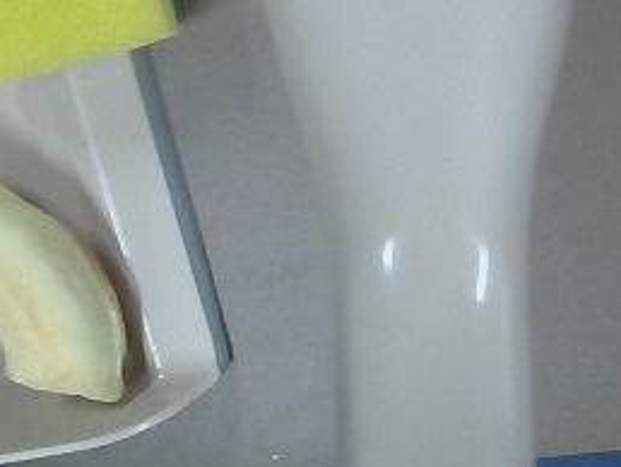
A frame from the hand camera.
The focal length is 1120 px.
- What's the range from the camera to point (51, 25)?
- 28.5 cm
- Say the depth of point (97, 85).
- 30.9 cm
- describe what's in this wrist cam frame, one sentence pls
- A close-up of a smooth, glossy off-white object narrowing toward the bottom over a grey surface, with a pale tray on the left holding a curved cream-coloured piece, and a yellow-green spongy-looking item at the top left.
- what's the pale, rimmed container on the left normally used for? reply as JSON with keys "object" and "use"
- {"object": "tray", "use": "holding or carrying small items"}
